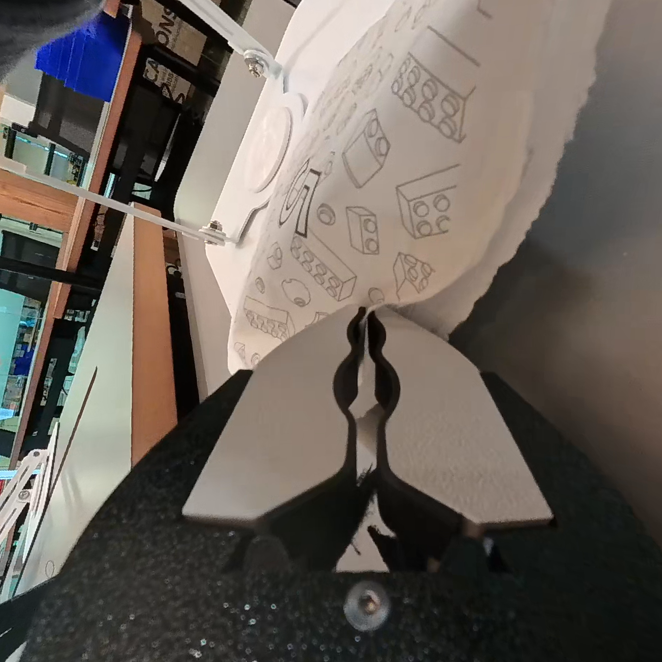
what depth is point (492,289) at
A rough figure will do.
13 centimeters

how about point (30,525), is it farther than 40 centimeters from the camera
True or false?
True

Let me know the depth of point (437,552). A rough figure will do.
7 centimeters

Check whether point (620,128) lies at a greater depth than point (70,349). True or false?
False

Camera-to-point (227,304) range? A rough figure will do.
31 centimeters

